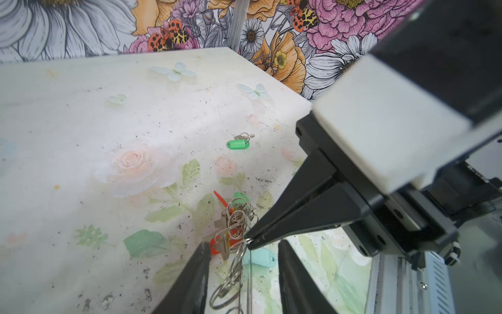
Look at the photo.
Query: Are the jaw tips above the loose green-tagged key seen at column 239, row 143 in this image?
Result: No
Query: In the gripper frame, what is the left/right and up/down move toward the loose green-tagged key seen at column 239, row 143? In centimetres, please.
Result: Left 0.8 centimetres / down 6.5 centimetres
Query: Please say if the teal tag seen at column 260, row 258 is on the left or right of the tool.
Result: Right
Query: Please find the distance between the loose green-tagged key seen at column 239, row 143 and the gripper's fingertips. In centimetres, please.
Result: Approx. 28.6 centimetres
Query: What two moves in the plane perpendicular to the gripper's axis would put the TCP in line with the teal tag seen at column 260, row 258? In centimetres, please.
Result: Right 2.3 centimetres / down 14.3 centimetres
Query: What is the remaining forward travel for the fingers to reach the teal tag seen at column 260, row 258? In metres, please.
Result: Approx. 0.093 metres
